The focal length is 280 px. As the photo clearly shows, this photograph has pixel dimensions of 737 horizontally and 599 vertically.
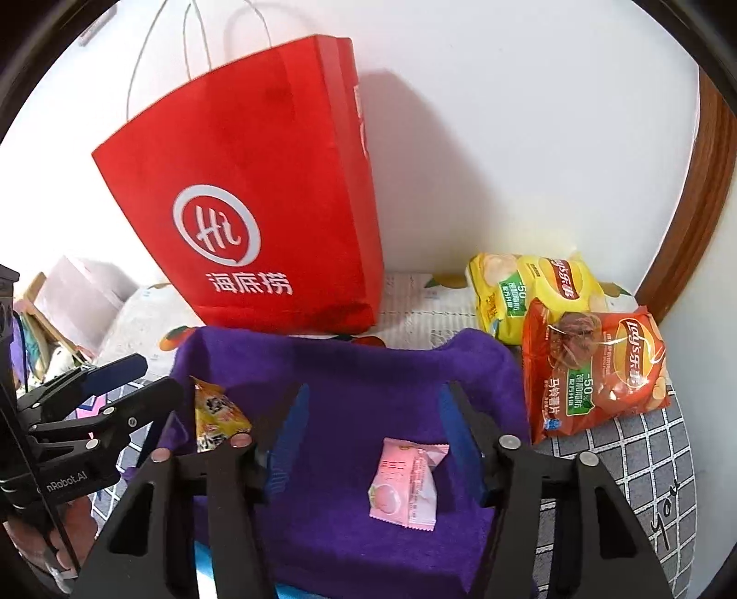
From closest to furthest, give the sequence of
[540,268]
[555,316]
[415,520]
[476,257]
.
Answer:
[415,520], [555,316], [540,268], [476,257]

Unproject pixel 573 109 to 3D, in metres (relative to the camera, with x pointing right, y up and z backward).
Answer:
(0.203, 0.209, -0.177)

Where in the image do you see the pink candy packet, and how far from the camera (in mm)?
(406,484), 175 mm

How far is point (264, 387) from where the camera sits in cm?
26.1

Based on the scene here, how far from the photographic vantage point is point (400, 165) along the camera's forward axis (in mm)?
262

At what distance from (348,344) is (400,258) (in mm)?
152

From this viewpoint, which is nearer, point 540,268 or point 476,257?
point 540,268

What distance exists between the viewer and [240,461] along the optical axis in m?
0.063

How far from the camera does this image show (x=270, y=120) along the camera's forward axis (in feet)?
0.410

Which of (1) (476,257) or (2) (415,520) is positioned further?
(1) (476,257)

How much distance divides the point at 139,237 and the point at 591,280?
0.489m

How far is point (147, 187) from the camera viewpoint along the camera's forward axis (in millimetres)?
154

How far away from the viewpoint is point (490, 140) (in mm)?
228

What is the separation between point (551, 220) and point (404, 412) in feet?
0.925

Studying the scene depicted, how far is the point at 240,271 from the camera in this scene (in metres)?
0.230

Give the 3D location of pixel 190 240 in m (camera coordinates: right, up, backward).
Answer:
(-0.160, 0.064, -0.204)

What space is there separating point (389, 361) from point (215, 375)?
192mm

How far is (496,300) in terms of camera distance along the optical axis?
25.4 centimetres
